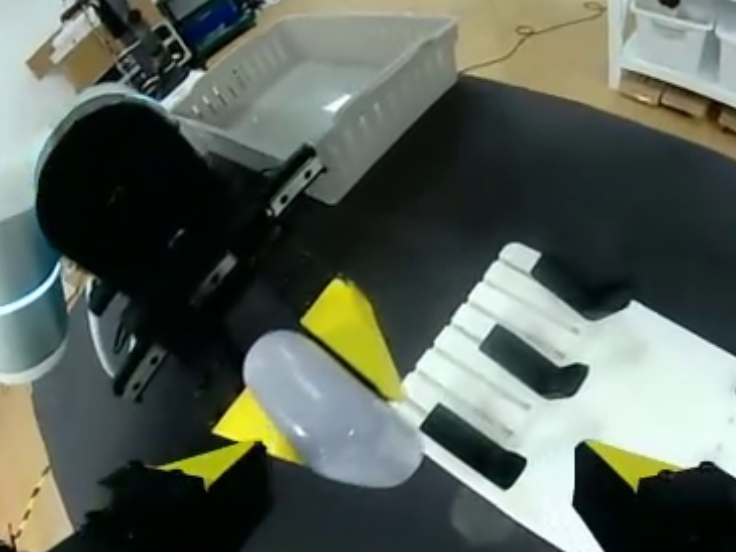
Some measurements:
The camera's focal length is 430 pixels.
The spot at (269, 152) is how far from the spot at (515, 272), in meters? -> roughly 0.229 m
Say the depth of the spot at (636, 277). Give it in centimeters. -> roughly 25.3 cm
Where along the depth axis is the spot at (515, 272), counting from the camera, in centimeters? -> roughly 28.4 cm
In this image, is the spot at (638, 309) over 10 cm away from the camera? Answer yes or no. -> yes
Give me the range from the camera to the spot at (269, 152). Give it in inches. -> roughly 14.0 in
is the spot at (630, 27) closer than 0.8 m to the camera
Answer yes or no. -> no
